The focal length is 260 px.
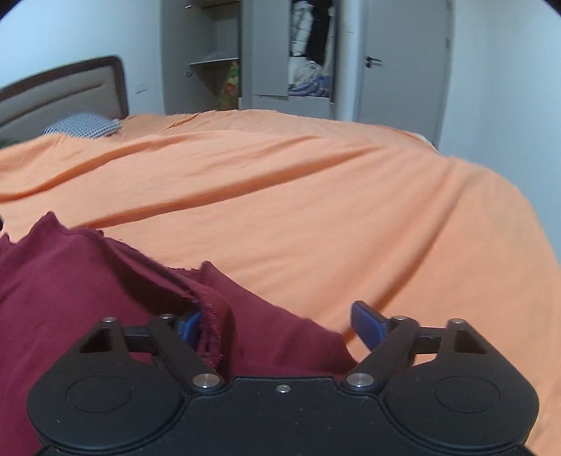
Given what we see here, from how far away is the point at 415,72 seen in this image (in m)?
1.885

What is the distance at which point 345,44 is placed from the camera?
1.901 m

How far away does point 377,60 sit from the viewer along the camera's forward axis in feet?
6.351

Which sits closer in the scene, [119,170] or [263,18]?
[119,170]

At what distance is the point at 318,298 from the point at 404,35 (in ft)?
8.922

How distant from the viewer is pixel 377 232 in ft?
0.937

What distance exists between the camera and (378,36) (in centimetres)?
178.0

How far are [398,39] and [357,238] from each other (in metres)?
2.601

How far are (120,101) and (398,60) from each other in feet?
8.188

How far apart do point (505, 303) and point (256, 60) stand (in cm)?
281.9

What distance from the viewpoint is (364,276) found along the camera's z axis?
23.5 cm

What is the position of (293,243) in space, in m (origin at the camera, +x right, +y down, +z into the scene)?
(0.009, 0.001, 0.276)

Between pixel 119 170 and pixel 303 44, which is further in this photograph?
pixel 303 44

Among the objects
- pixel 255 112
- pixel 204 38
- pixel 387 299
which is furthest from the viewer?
pixel 204 38

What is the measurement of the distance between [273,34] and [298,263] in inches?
106.30

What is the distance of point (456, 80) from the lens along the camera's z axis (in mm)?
1763

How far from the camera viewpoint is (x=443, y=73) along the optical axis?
5.849 ft

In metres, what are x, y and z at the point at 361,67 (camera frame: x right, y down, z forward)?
(0.741, -1.690, 2.026)

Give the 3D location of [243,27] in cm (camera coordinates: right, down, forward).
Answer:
(-37.0, -195.1, 175.4)

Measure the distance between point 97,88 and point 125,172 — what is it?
173.9 centimetres

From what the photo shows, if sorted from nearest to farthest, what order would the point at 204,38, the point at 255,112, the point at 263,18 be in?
the point at 255,112 → the point at 263,18 → the point at 204,38

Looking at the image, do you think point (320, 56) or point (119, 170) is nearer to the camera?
point (119, 170)

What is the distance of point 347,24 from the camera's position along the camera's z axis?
1768mm
